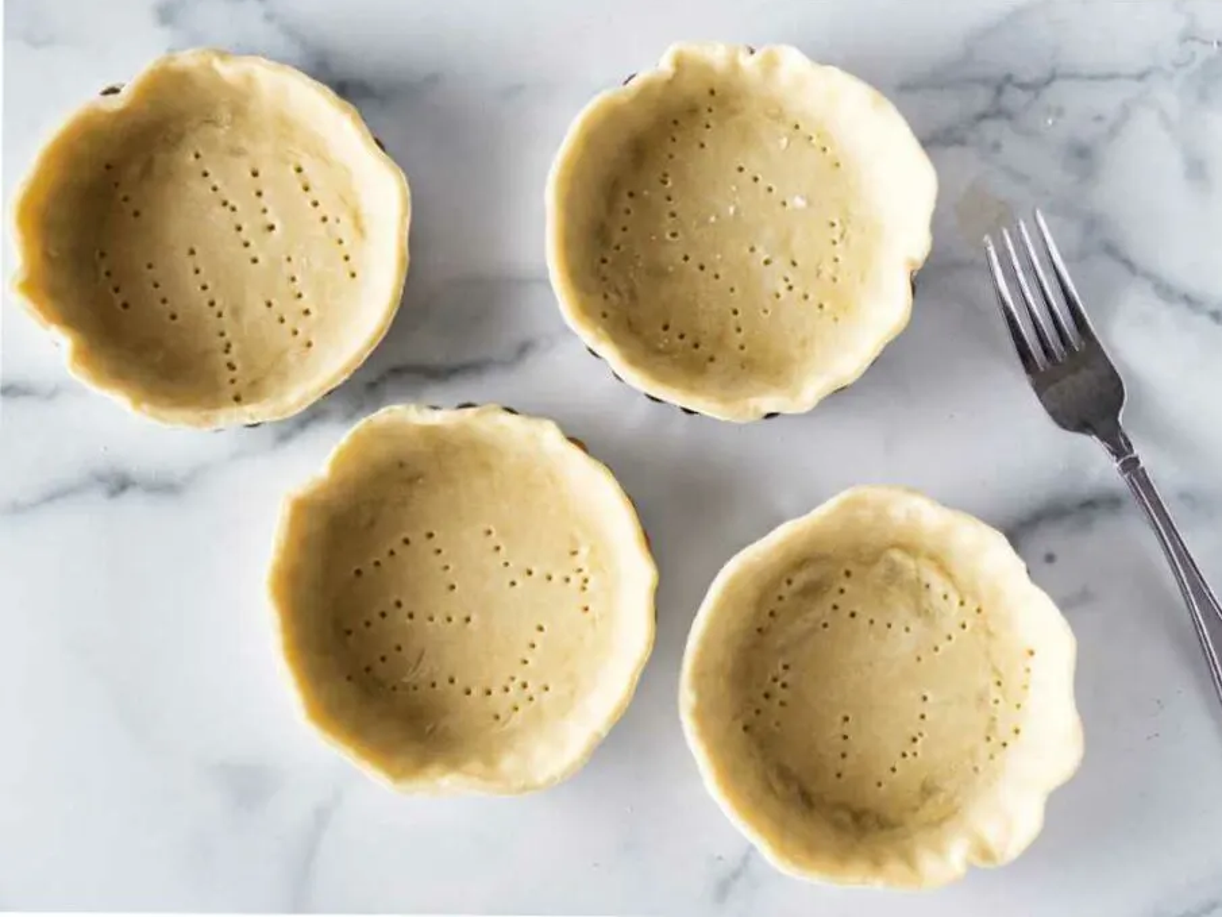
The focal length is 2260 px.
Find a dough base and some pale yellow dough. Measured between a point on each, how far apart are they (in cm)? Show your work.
Dough base: at (214, 241), depth ~ 66.1 cm
Pale yellow dough: at (881, 692), depth ~ 66.3 cm
Difference in the image plane ~ 23.6 cm
Depth difference = 66.3 - 66.1 = 0.2 cm
Straight-line distance = sqrt(difference in the image plane**2 + depth difference**2) = sqrt(23.6**2 + 0.2**2) = 23.6 cm
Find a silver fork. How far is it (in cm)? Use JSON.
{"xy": [1097, 415], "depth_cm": 66.9}
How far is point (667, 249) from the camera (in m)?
0.666
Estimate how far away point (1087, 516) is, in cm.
67.8
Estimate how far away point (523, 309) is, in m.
0.676
